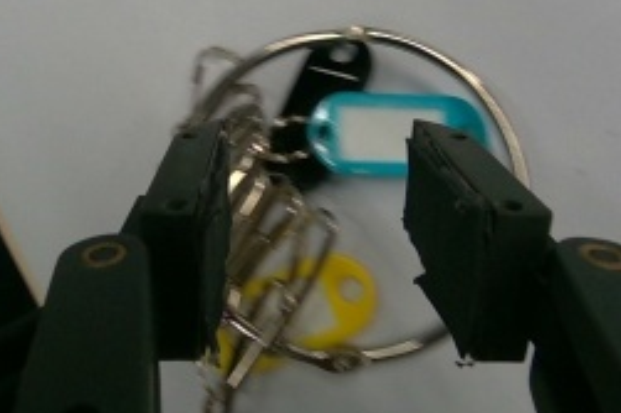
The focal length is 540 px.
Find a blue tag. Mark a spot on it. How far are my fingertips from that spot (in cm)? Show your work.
Where the fingertips would meet: at (316, 164), depth ≈ 11.2 cm
Blue tag: at (359, 124), depth ≈ 14.3 cm
Forward = object depth − fingertip depth = 14.3 − 11.2 = 3.1 cm
Right of the fingertips ≈ 1.4 cm
Down from the fingertips ≈ -0.9 cm
Straight-line distance = √(forward² + right² + down²) = √(3.1² + 1.4² + (-0.9)²) = 3.5 cm
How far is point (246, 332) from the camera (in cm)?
13.9
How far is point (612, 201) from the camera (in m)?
0.138
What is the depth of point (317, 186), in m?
0.149
